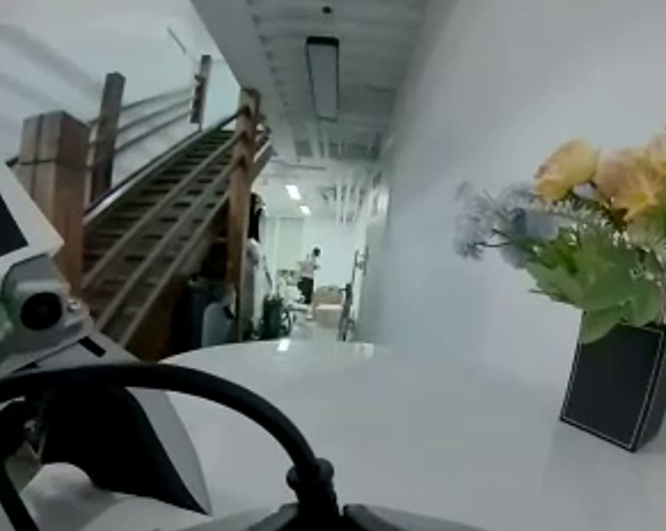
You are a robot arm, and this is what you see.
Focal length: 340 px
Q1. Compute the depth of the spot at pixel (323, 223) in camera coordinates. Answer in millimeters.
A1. around 4479 millimeters

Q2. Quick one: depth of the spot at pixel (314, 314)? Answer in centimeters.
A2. around 431.8 centimeters

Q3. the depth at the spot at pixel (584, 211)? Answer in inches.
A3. around 9.2 inches

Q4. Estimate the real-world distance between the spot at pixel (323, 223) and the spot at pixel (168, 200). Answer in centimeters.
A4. around 273.1 centimeters

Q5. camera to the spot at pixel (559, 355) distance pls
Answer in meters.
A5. around 0.511 meters

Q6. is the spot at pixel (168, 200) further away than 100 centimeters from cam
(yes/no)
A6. yes

